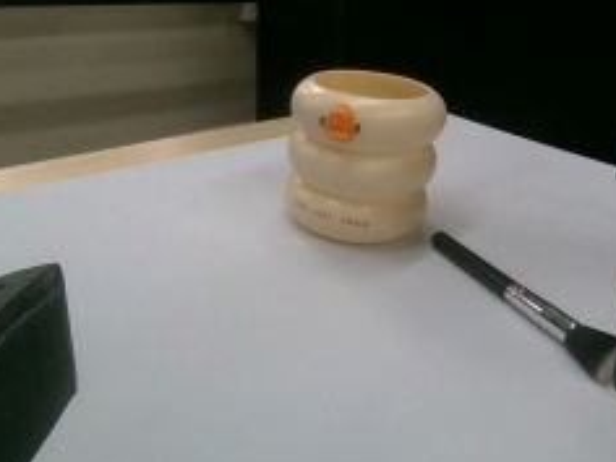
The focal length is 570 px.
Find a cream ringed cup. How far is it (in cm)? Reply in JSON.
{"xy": [366, 152], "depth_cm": 34.9}
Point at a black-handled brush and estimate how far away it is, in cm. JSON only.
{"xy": [502, 288], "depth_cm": 33.5}
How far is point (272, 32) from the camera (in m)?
1.419
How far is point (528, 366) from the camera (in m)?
0.286
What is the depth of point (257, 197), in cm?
44.0
